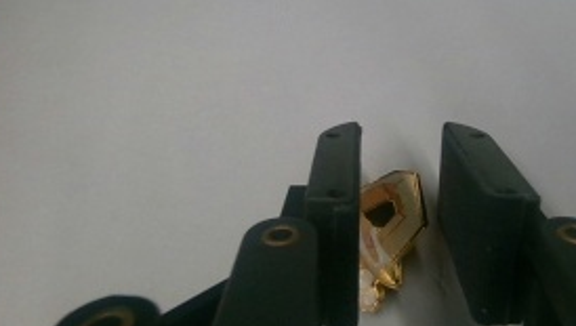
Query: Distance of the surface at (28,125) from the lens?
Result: 17.2 cm
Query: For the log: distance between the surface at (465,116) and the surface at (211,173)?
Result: 7.5 cm
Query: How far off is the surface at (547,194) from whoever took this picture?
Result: 10.2 cm
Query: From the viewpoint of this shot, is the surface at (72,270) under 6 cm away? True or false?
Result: false
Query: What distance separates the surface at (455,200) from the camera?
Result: 8.0 cm
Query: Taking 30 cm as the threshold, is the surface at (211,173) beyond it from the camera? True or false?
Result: false
